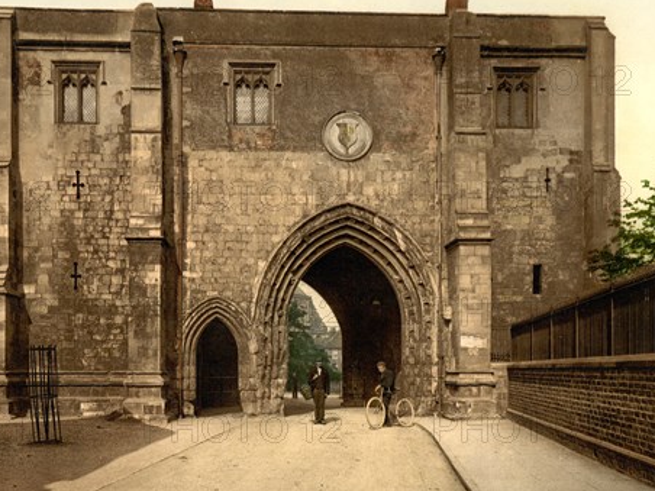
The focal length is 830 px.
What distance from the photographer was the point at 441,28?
20.7 meters

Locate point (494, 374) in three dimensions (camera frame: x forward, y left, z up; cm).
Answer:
(1892, -376, -290)

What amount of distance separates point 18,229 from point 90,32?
198 inches

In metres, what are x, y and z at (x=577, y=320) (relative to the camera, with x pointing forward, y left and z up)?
(13.24, -3.91, -1.18)

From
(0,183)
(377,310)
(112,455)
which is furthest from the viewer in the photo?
(377,310)

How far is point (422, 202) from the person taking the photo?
2052 cm

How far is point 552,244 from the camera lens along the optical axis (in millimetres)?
20776

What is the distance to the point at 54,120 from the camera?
65.2 feet

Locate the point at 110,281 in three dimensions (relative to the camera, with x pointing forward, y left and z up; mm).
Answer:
(19646, 5169, -864)

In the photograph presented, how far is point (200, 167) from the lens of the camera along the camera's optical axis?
20.1 metres

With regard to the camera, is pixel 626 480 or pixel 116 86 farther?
pixel 116 86

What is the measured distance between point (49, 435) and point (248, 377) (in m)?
5.54

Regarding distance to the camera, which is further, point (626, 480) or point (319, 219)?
point (319, 219)

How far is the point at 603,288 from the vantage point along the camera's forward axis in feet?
39.5

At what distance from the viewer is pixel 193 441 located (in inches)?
589

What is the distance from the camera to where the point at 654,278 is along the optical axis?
9.99 metres

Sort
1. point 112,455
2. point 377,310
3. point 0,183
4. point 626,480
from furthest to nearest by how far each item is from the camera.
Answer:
point 377,310 → point 0,183 → point 112,455 → point 626,480

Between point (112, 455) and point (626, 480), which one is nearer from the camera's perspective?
point (626, 480)

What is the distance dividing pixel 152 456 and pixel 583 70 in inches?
572

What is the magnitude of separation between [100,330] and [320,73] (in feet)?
26.9

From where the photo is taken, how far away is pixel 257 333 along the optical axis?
19886mm

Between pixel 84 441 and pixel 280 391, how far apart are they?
248 inches

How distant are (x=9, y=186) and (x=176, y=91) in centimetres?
451
